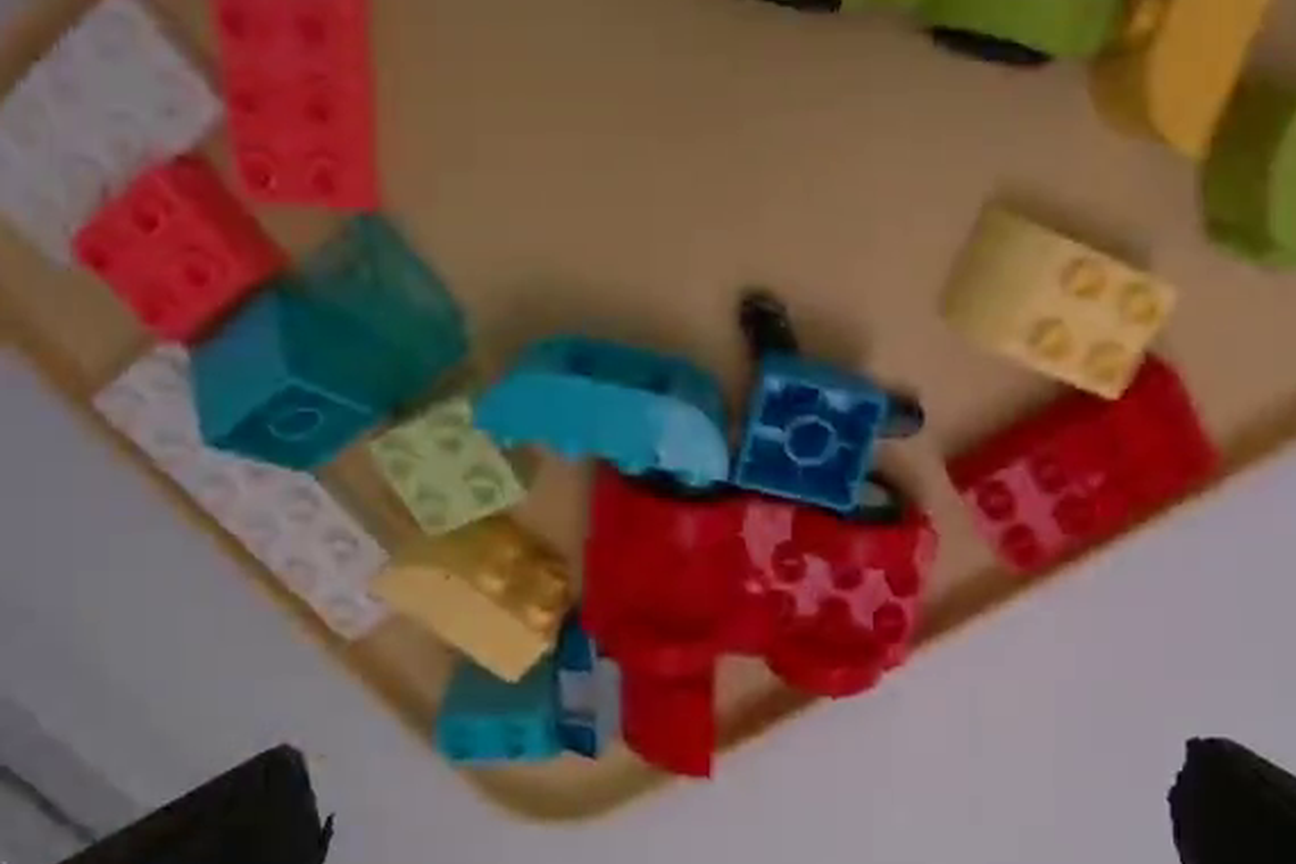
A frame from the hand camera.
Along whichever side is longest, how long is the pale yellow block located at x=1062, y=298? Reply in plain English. My estimate is 5.3 centimetres.
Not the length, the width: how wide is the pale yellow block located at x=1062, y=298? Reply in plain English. It measures about 3.3 centimetres.
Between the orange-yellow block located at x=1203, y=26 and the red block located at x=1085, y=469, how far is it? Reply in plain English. About 10.6 centimetres.
